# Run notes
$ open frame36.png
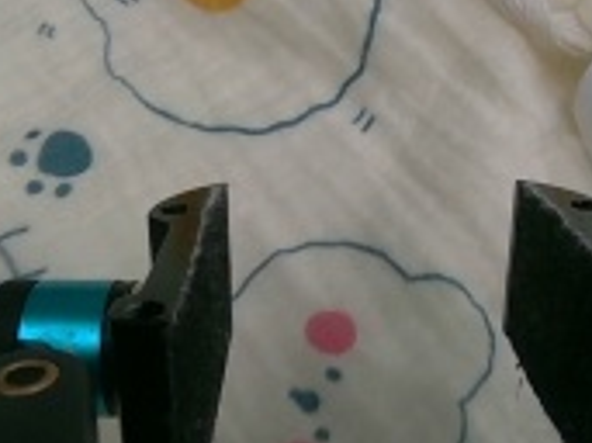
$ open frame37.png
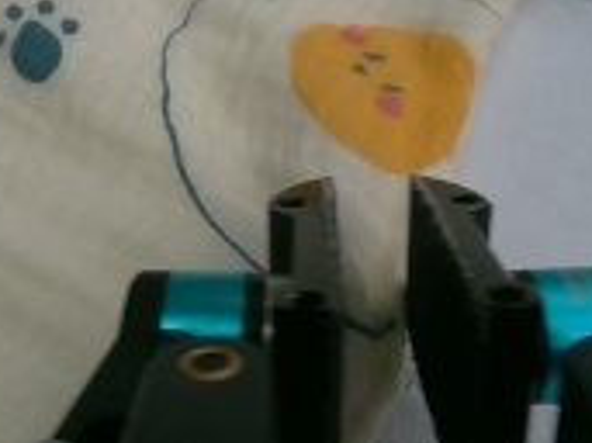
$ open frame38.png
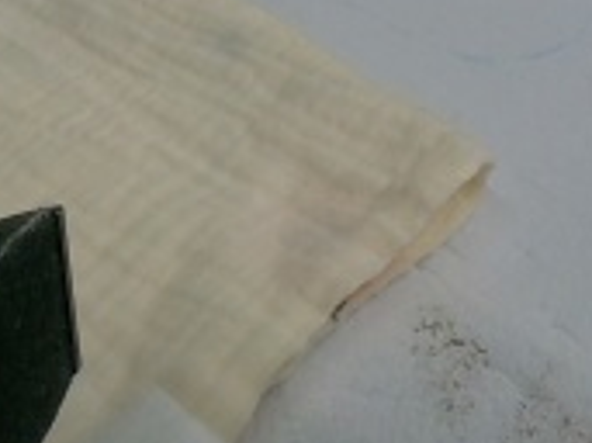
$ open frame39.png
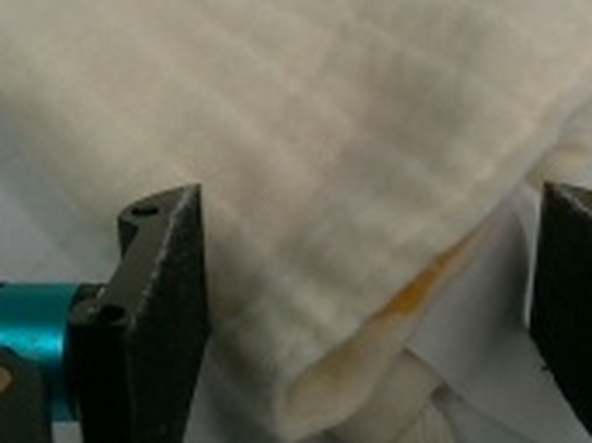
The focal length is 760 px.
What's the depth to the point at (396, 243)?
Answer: 8.4 centimetres
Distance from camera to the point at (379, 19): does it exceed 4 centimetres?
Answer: yes
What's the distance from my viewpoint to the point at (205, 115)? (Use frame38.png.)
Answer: 20.4 centimetres
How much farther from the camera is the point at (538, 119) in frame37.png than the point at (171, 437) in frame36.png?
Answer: 6.8 centimetres
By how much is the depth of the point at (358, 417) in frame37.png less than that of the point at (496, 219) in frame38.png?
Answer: 9.5 centimetres
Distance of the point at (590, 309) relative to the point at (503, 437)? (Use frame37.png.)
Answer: 1.6 centimetres
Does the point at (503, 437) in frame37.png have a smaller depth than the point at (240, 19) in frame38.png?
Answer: yes
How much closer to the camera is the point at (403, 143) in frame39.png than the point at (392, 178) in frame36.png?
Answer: 5.6 centimetres
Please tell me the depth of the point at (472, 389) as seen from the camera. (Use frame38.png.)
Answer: 16.2 centimetres
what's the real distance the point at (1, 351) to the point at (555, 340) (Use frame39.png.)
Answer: 6.0 centimetres
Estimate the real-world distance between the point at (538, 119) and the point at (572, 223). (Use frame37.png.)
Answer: 2.2 centimetres
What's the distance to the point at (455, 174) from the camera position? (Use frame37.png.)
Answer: 11.9 centimetres
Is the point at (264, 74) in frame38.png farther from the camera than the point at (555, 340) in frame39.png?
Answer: yes
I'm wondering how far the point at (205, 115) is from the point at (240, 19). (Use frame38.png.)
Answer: 3.0 centimetres
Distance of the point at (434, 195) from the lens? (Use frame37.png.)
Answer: 9.5 centimetres
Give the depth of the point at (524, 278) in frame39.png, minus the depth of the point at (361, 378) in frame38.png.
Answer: -6.7 centimetres
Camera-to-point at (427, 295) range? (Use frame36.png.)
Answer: 13.1 centimetres
